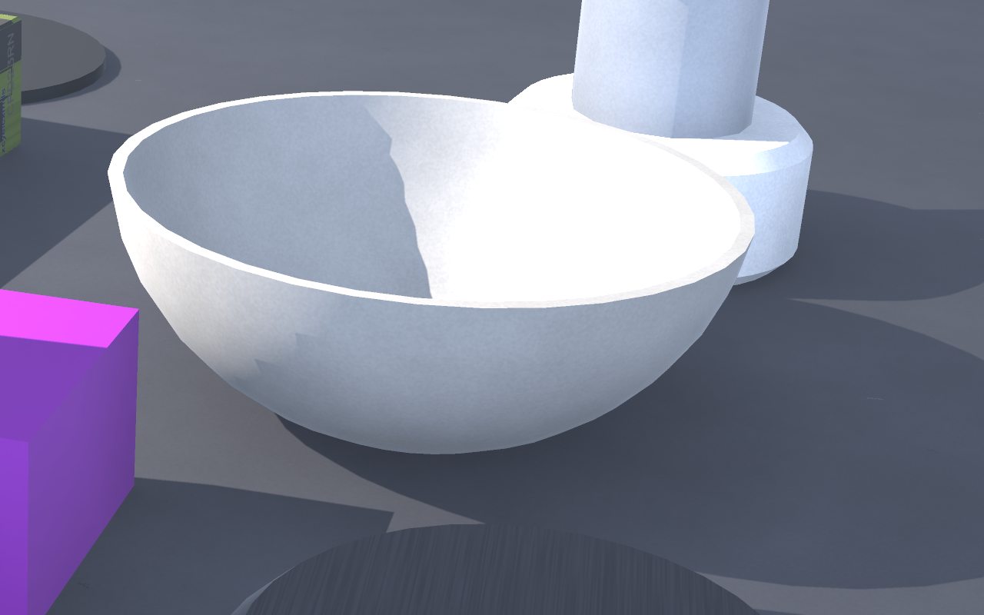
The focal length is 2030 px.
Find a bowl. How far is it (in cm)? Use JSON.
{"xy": [431, 237], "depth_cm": 47.1}
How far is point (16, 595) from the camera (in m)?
0.33
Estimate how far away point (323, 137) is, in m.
0.47
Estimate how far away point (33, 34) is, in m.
0.65
